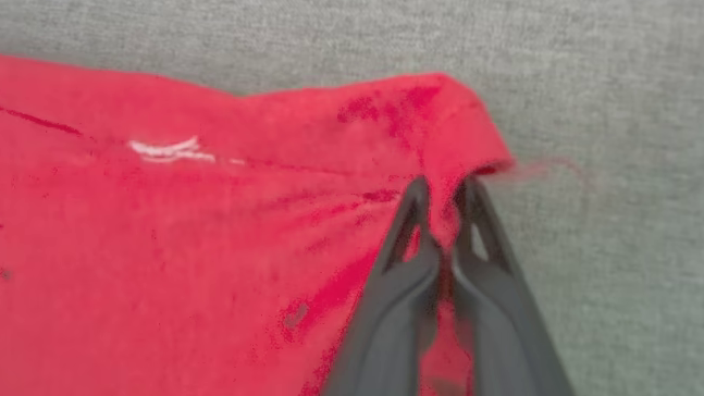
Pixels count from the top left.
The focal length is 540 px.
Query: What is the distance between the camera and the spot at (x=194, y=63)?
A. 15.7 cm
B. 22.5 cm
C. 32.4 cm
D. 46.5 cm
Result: A
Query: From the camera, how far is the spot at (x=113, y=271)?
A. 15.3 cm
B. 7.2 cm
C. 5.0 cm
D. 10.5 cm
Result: A
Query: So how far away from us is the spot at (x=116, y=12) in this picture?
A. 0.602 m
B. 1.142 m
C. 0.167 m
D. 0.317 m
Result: C
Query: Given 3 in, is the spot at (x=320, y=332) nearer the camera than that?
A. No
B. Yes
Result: A
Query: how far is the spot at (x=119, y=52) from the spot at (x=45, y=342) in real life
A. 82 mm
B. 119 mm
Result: A
